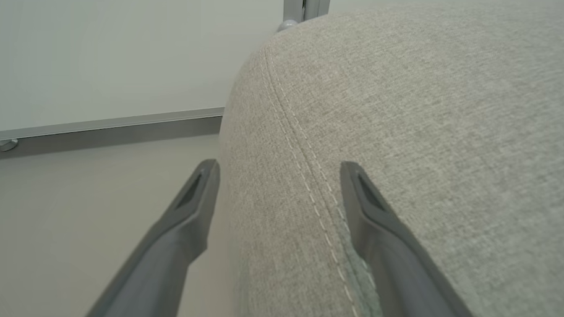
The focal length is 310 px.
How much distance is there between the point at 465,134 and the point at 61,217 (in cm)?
59.2

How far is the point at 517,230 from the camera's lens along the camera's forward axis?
9.1cm

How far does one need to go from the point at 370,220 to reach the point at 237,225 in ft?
0.341

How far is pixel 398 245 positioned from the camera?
7.4 cm

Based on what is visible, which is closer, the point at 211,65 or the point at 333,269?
the point at 333,269

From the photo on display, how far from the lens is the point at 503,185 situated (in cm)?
10.2

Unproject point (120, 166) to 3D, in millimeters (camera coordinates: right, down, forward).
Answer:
(-321, 15, 589)

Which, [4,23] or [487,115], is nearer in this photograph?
[487,115]

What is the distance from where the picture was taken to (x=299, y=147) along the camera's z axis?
14.7 centimetres

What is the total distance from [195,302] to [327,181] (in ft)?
1.208

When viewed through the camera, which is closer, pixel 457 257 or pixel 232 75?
pixel 457 257

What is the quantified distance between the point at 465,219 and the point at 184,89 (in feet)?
1.760

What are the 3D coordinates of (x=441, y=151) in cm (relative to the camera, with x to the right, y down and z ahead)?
(6.0, -0.3, 11.6)

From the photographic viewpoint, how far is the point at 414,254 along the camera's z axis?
2.79 inches

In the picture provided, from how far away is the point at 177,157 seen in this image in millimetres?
618

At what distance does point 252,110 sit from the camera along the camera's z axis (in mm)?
196

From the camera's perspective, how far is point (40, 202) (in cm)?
51.0

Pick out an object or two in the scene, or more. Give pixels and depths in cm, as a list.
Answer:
- grey seat (490, 138): 11.7 cm
